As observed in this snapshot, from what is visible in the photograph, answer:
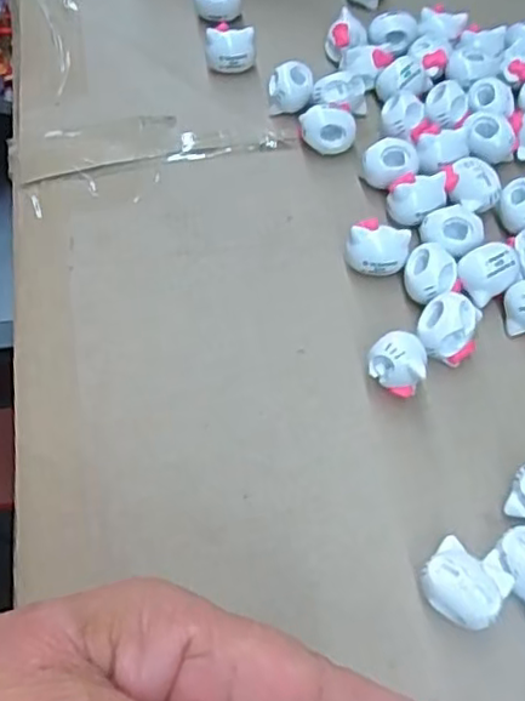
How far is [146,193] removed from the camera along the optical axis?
33.7cm

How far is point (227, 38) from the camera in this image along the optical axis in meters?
0.367

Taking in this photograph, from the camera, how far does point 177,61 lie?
0.380 metres

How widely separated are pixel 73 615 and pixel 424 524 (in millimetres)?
139

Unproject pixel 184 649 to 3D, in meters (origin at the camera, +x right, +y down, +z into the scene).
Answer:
(-0.018, 0.068, 0.173)

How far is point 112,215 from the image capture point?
33.3 cm

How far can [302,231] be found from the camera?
1.073 ft

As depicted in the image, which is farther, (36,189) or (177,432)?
(36,189)

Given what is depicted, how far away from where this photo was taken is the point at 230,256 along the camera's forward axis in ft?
1.034

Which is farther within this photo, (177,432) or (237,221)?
(237,221)

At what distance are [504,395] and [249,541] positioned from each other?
0.378ft

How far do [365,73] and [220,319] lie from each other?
155 mm

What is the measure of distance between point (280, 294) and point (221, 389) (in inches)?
1.96

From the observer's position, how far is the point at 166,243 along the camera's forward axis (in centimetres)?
32.1

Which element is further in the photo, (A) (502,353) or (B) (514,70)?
(B) (514,70)

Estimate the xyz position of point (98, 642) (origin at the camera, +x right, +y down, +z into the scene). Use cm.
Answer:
(-3.7, 6.5, 16.9)

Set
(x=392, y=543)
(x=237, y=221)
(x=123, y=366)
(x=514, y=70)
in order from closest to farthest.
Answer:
(x=392, y=543) → (x=123, y=366) → (x=237, y=221) → (x=514, y=70)

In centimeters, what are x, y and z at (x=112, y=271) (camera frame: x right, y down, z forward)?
(-6.5, -3.4, 31.8)

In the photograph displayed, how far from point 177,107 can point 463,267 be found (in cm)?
16.2

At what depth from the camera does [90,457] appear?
277 millimetres

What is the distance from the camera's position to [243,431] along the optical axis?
0.281 metres

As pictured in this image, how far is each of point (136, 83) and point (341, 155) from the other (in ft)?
0.374

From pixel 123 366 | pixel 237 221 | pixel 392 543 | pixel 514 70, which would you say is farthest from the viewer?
pixel 514 70
